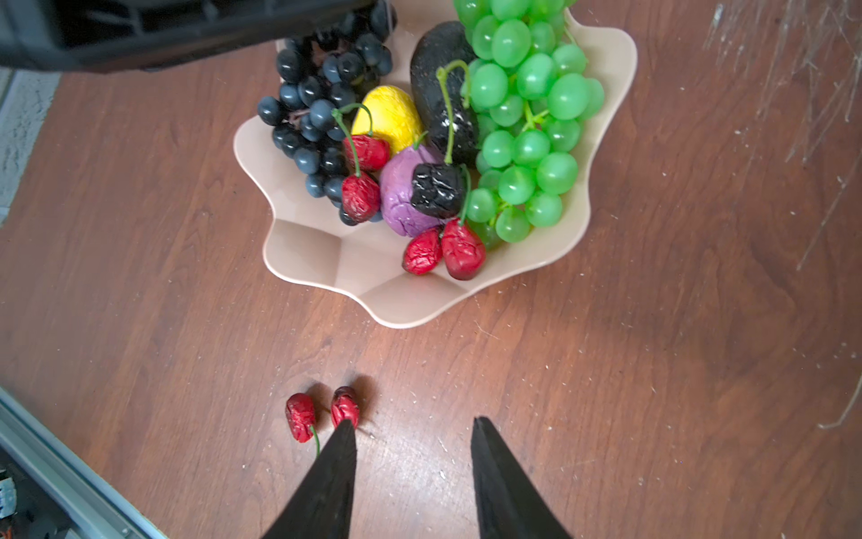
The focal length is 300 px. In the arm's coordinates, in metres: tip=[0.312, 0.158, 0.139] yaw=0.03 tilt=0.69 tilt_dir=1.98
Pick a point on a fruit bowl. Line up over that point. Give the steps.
Fruit bowl: pixel (373, 280)
Where the gripper would land: (465, 367)
Offset right in the image ≈ -0.055 m
Offset up in the image ≈ 0.058 m
Image right, in the arm's axes = (cos(yaw), sin(yaw)) = (cos(0.03), sin(0.03)) = (1.000, 0.030)
Image up, in the arm's axes = (-sin(yaw), cos(yaw)) = (-0.030, 1.000)
Move = offset right · image right + offset up · image up = -0.055 · (1.000, 0.030) + 0.058 · (-0.030, 1.000) = (-0.057, 0.056) m
Goal = tip + move = (0.312, 0.158) + (-0.057, 0.056) = (0.255, 0.214) m
Length of the move = √((-0.057)² + 0.056²) = 0.080 m
Lined up already (within 0.02 m)? 0.080 ≥ 0.02, so no
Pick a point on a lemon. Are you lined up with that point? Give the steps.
Lemon: pixel (385, 117)
Where the gripper would land: (465, 367)
Offset right in the image ≈ -0.042 m
Offset up in the image ≈ 0.160 m
Image right, in the arm's axes = (cos(yaw), sin(yaw)) = (cos(0.03), sin(0.03)) = (1.000, 0.030)
Image up, in the arm's axes = (-sin(yaw), cos(yaw)) = (-0.030, 1.000)
Move = offset right · image right + offset up · image up = -0.042 · (1.000, 0.030) + 0.160 · (-0.030, 1.000) = (-0.047, 0.159) m
Goal = tip + move = (0.312, 0.158) + (-0.047, 0.159) = (0.265, 0.317) m
Length of the move = √((-0.047)² + 0.159²) = 0.166 m
Lined up (within 0.02 m)? 0.166 ≥ 0.02, so no
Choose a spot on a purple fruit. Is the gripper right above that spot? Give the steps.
Purple fruit: pixel (401, 201)
Where the gripper would land: (465, 367)
Offset right in the image ≈ -0.031 m
Offset up in the image ≈ 0.102 m
Image right, in the arm's axes = (cos(yaw), sin(yaw)) = (cos(0.03), sin(0.03)) = (1.000, 0.030)
Image up, in the arm's axes = (-sin(yaw), cos(yaw)) = (-0.030, 1.000)
Move = offset right · image right + offset up · image up = -0.031 · (1.000, 0.030) + 0.102 · (-0.030, 1.000) = (-0.034, 0.101) m
Goal = tip + move = (0.312, 0.158) + (-0.034, 0.101) = (0.278, 0.259) m
Length of the move = √((-0.034)² + 0.101²) = 0.107 m
Lined up (within 0.02 m)? 0.107 ≥ 0.02, so no
